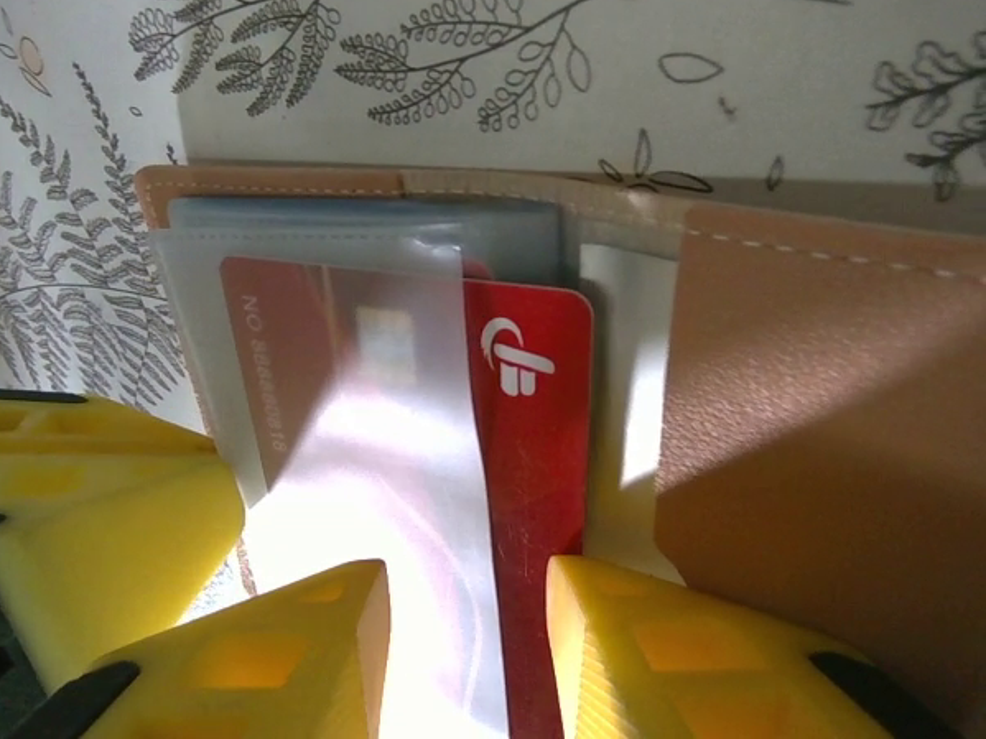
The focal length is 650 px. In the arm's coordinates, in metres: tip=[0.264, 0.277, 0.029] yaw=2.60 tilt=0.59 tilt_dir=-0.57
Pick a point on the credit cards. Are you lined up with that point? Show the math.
Credit cards: at (534, 385)
Going straight down, the gripper lands at: (482, 576)
Gap right in the picture ≈ 0.008 m
Gap up in the picture ≈ 0.034 m
Picture right, in the arm's axes = (cos(yaw), sin(yaw)) = (cos(2.60), sin(2.60)) = (-0.857, 0.516)
Picture up, in the arm's axes = (-sin(yaw), cos(yaw)) = (-0.516, -0.857)
Move = gap right × picture right + gap up × picture up = 0.008 × (-0.857, 0.516) + 0.034 × (-0.516, -0.857) = (-0.024, -0.025) m
Target = tip + move = (0.264, 0.277) + (-0.024, -0.025) = (0.240, 0.252) m
Distance to move = √((-0.024)² + (-0.025)²) = 0.035 m
Lined up (within 0.02 m)? 0.035 ≥ 0.02, so no
